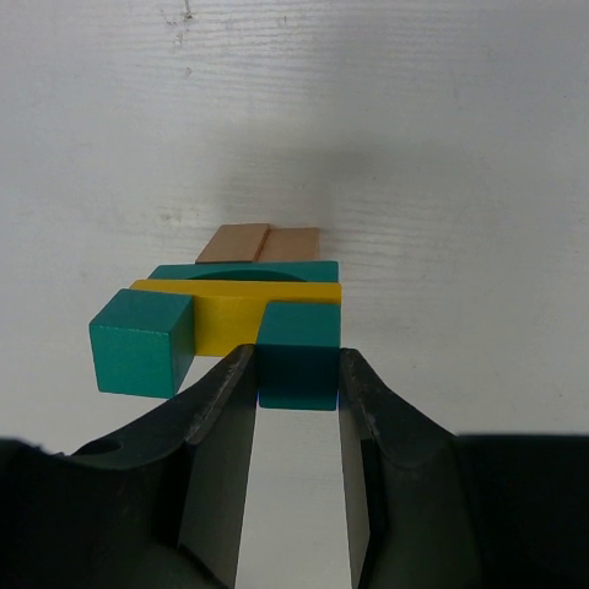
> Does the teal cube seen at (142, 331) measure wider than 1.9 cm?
yep
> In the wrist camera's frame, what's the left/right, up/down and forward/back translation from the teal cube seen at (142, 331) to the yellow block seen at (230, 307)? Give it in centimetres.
right by 2.2 cm, then up by 0.7 cm, then forward by 2.2 cm
